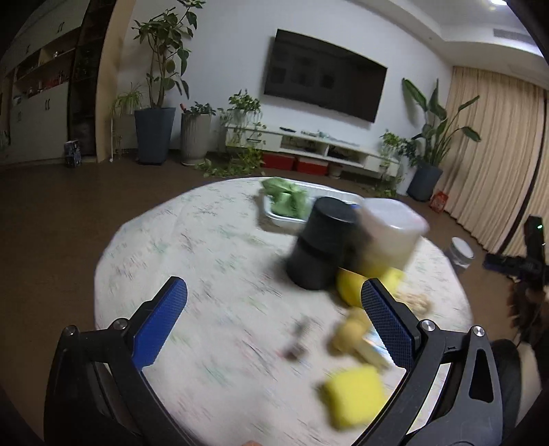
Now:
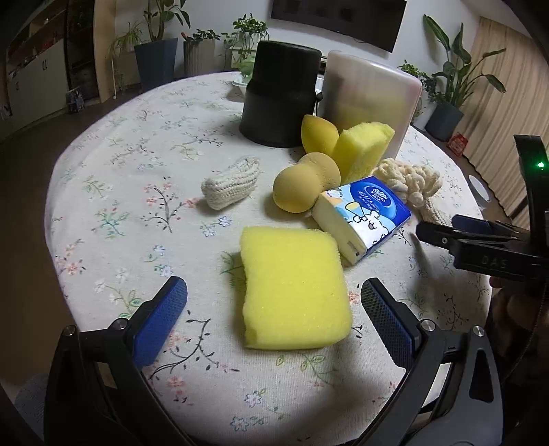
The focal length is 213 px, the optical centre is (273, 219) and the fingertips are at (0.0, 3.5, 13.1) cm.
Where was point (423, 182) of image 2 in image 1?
[423, 312]
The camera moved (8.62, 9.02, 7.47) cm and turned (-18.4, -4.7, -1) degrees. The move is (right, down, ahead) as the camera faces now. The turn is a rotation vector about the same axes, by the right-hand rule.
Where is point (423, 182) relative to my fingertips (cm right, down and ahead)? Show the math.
Match in image 1: (423, 312)
Lens distortion: too large to triangulate
Depth by eye ≈ 15.6 cm
Right of the camera ≈ 13.8 cm
Down from the camera ≈ -3.4 cm
Offset = (right, down, depth) - fingertips = (13.8, -3.4, 15.6) - (0.0, 3.5, 13.1) = (13.8, -6.9, 2.5) cm
If I closed now, would that point be between the fingertips? no
